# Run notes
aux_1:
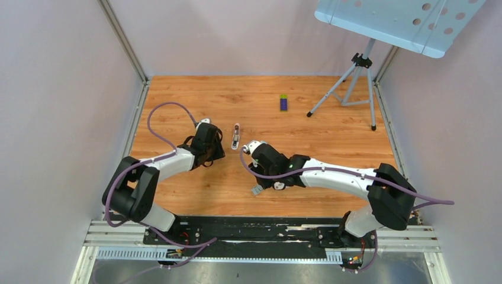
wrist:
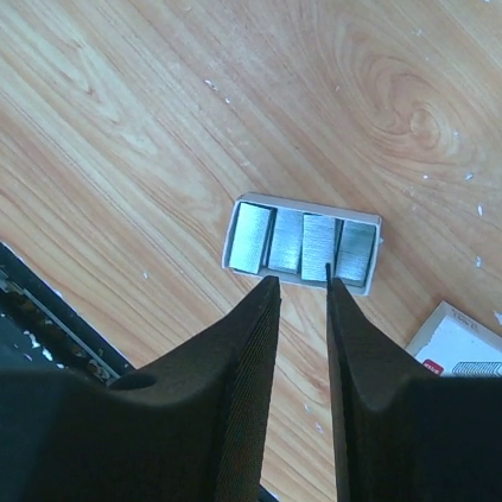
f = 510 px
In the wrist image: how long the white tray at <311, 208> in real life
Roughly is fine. 6 cm
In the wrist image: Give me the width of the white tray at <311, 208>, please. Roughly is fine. 3 cm
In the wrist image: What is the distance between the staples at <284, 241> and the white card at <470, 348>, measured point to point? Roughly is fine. 8 cm
